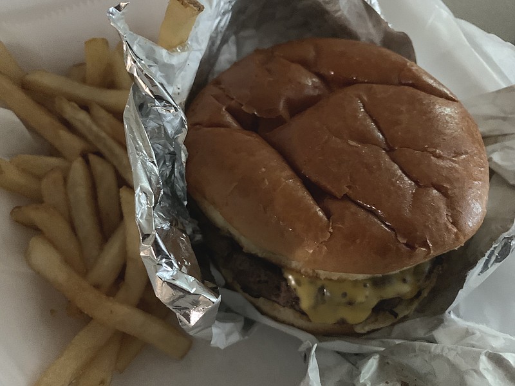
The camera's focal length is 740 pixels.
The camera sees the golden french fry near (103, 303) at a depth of 280 mm.
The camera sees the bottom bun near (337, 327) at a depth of 294 mm.
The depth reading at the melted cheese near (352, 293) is 277 mm.
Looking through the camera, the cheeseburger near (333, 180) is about 266 mm away.
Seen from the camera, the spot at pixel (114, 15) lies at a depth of 270 mm.
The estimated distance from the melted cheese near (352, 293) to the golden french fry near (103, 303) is 94 mm.
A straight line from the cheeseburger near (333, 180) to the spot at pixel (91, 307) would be 103 mm long.
